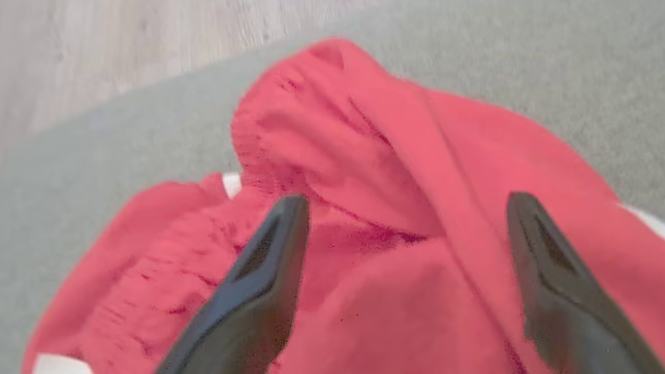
> Less than 220 millimetres between the lens and the garment seen at [406, 352]? Return a boolean.
true
> how much behind point [353, 344] is point [589, 129]
No need to be exact. Spell it out.
one hundred one millimetres
> Could you estimate how far point [630, 94] is from the camera? No need to be exact. Spell it out.
two hundred twelve millimetres
